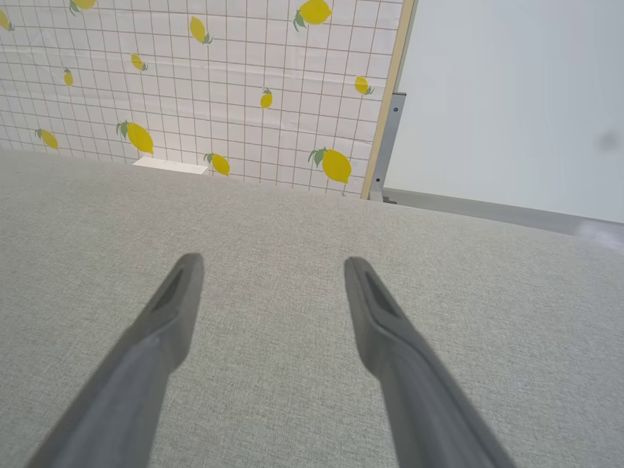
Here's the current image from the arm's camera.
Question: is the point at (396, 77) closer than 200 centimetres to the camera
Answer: Yep.

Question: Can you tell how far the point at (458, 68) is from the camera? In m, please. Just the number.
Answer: 0.932

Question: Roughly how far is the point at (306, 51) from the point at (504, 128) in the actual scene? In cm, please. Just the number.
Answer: 55.3

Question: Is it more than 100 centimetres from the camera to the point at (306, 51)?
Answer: Nope.

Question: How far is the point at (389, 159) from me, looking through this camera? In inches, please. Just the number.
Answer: 40.8

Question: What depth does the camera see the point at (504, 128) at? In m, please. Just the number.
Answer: 1.001

